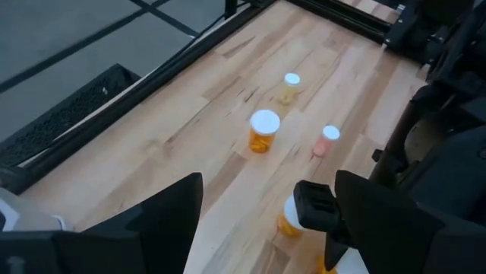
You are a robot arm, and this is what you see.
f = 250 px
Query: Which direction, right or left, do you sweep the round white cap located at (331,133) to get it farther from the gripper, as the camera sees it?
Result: right
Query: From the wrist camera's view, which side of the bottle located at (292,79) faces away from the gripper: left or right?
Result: right
